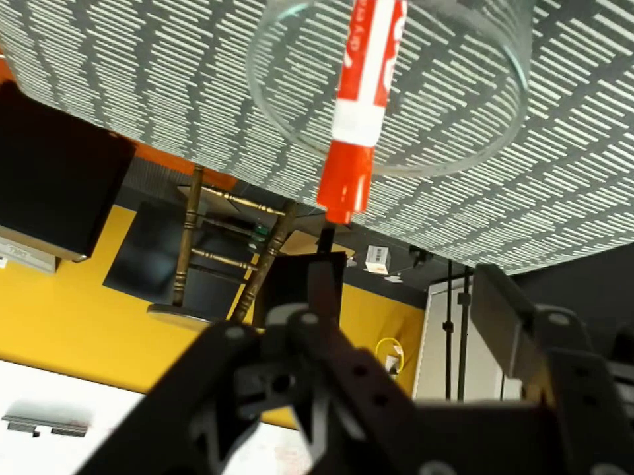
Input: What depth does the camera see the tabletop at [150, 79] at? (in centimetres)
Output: 31.3 centimetres.
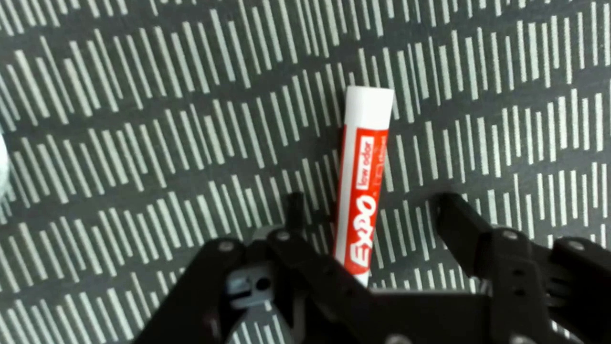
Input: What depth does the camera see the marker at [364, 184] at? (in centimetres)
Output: 14.0 centimetres.
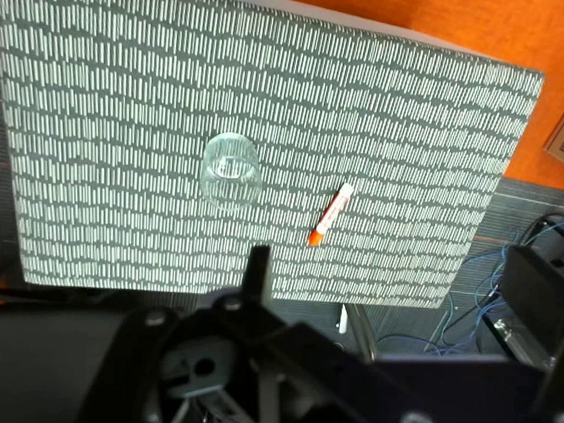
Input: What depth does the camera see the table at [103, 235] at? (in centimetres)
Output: 68.6 centimetres.
